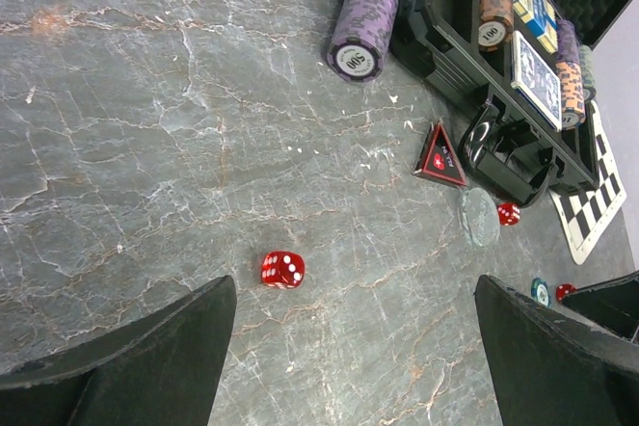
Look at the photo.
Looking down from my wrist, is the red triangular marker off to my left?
Nope

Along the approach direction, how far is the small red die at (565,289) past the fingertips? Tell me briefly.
About 17.4 cm.

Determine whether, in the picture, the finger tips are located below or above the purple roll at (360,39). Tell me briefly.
In the picture, the finger tips are below the purple roll at (360,39).

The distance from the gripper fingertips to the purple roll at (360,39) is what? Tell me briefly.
Close to 19.2 cm.

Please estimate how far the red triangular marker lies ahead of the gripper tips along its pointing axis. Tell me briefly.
Approx. 18.7 cm.

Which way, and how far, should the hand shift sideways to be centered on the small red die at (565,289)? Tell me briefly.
About 24.2 cm right.

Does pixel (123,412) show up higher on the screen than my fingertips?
Nope.

